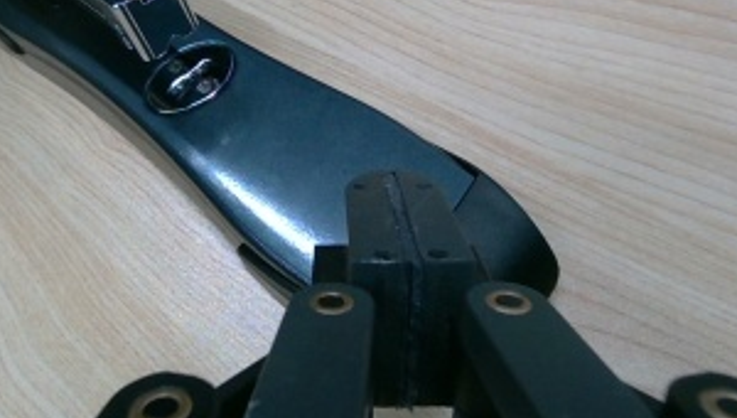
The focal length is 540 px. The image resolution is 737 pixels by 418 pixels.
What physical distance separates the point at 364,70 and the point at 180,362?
98 mm

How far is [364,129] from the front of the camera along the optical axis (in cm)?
13.3

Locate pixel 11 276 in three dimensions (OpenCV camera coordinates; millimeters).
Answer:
(-95, 18, 138)

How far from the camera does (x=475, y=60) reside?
16.1 centimetres

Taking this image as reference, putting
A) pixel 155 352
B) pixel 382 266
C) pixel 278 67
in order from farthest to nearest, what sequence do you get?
pixel 278 67 > pixel 155 352 > pixel 382 266

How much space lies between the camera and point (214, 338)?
12.4 centimetres

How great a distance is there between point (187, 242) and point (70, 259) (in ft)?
0.107

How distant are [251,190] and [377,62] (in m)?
0.063

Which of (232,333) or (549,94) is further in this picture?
(549,94)

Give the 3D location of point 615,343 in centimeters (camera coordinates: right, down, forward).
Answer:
(5.1, 2.8, 11.5)

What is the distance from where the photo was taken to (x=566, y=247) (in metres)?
0.127

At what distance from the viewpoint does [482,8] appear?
172mm

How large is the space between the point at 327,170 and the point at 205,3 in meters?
0.105

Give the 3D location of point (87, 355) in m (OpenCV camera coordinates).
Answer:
(-0.067, 0.035, 0.125)

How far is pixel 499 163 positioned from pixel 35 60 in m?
0.166

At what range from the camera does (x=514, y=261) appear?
114 millimetres

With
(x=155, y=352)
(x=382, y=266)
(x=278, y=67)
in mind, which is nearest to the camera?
(x=382, y=266)

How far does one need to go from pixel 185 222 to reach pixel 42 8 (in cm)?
9.6

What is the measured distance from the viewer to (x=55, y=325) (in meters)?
0.130

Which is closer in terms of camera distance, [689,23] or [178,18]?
[178,18]

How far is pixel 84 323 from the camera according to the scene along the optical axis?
0.129 meters

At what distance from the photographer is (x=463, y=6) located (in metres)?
0.174

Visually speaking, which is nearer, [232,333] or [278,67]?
[232,333]
